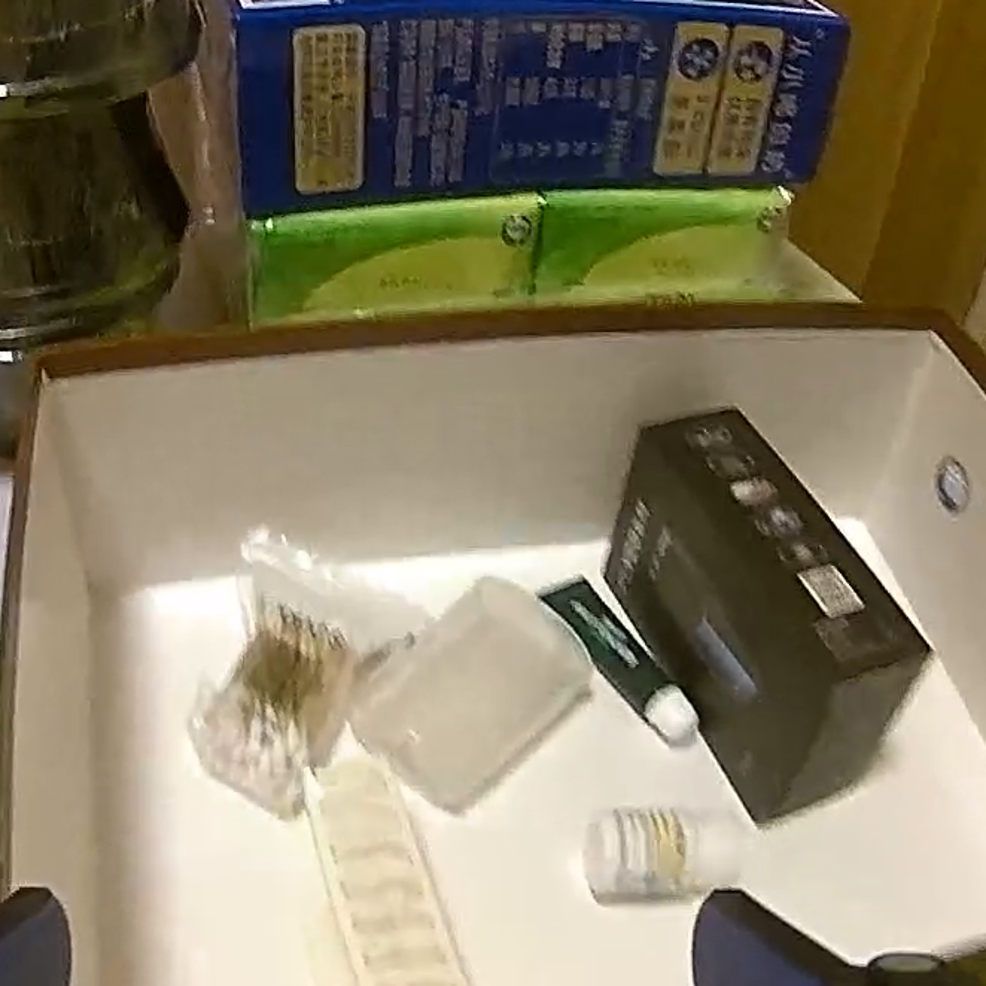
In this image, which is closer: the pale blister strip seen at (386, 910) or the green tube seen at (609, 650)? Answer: The pale blister strip
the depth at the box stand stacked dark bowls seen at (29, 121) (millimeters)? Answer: 358 mm
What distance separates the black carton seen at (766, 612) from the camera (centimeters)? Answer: 33.1 cm
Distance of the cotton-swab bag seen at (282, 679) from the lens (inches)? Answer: 14.4 in
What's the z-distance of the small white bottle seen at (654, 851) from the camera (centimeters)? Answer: 32.9 cm
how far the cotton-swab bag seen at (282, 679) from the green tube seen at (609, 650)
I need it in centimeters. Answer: 12.4 cm
